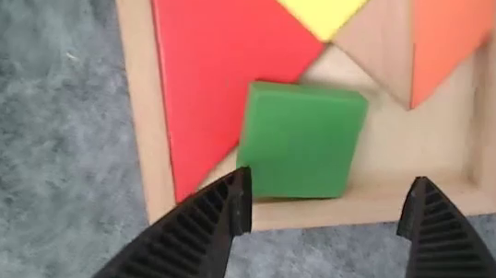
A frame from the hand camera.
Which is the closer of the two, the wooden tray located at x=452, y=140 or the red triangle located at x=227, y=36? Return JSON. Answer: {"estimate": "red triangle"}
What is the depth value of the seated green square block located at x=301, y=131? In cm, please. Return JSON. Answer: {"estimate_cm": 12.9}
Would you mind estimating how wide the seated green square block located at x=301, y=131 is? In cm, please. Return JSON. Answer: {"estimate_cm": 3.6}
